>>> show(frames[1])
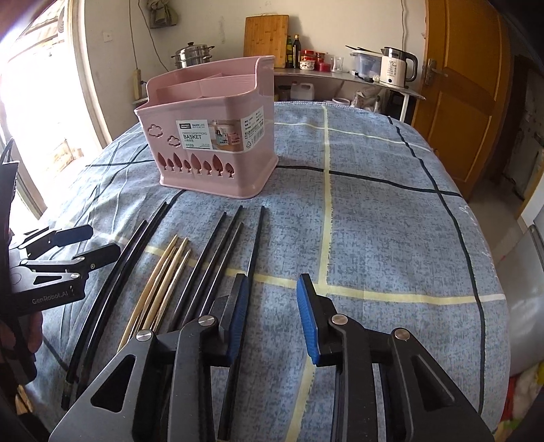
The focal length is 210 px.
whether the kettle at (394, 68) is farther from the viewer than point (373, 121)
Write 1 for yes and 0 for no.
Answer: 1
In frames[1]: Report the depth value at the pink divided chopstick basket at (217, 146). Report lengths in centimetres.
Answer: 18.4 centimeters
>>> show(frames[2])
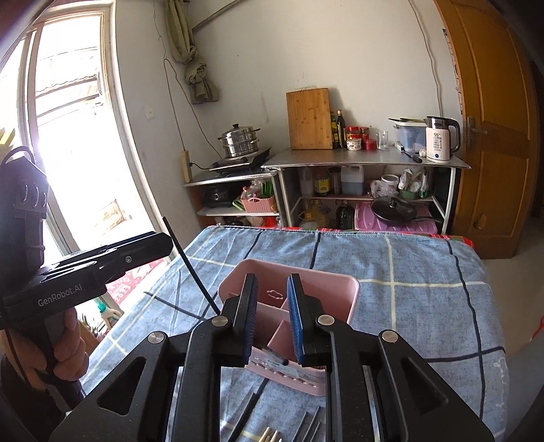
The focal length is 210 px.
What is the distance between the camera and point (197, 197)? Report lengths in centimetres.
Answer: 153.1 centimeters
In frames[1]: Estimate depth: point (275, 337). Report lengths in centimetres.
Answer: 12.5 centimeters
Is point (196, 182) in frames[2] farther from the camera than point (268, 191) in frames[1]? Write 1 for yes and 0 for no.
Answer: 1
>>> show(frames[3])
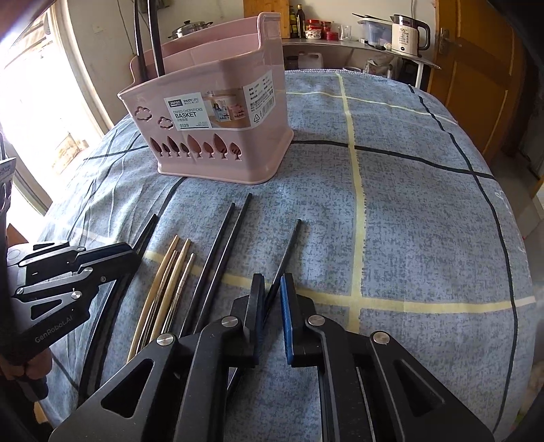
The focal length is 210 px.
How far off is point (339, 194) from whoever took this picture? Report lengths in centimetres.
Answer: 15.8 centimeters
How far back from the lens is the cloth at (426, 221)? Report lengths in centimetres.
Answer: 13.2 centimeters
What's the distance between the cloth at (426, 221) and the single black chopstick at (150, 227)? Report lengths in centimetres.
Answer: 23.3 centimeters
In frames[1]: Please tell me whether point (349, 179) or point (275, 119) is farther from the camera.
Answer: point (275, 119)
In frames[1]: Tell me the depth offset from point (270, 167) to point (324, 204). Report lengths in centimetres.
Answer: -4.3 centimeters
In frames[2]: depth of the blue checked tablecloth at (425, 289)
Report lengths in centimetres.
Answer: 29.1 centimeters
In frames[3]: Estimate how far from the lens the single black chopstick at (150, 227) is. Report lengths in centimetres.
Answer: 16.7 centimeters
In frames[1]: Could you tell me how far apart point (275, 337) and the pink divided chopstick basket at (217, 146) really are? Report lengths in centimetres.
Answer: 16.8 centimeters
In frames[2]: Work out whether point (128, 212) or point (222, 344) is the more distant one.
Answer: point (128, 212)
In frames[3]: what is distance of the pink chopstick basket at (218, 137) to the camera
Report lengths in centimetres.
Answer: 15.2 centimeters
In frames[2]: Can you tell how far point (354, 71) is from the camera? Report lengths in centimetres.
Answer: 101.7 centimeters
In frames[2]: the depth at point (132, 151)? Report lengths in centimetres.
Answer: 106.3 centimeters
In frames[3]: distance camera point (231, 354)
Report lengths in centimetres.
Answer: 6.3 centimeters
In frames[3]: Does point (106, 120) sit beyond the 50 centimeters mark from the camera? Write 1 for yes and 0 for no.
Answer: 1
